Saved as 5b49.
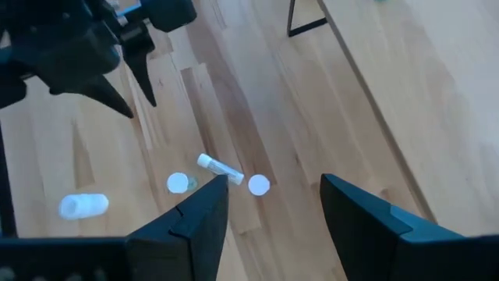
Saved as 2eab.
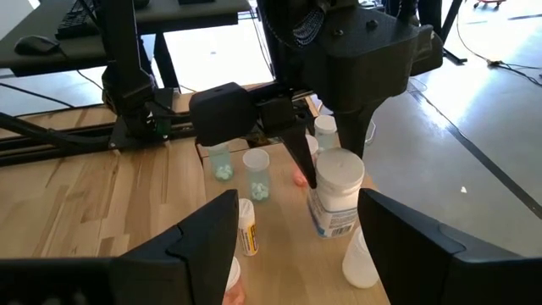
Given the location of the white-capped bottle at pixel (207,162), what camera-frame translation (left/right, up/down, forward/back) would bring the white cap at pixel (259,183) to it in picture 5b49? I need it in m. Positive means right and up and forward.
(-0.079, 0.021, 0.066)
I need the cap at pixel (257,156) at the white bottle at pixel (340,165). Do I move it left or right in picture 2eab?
right
